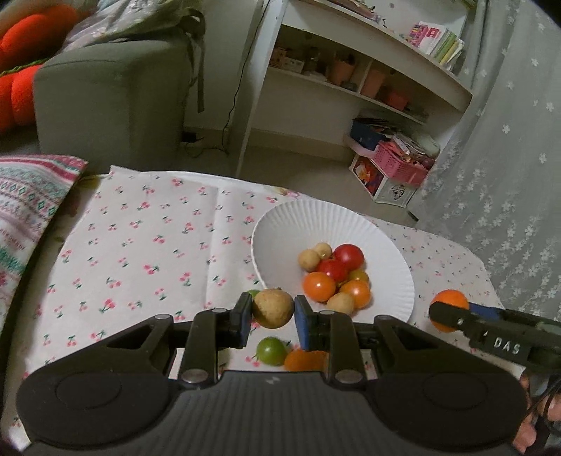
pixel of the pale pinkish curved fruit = Pale pinkish curved fruit not visible.
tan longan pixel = (272, 309)
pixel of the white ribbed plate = (281, 232)
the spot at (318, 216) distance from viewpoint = 14.1 inches.
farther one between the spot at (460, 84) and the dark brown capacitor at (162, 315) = Not found.
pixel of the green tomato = (271, 351)
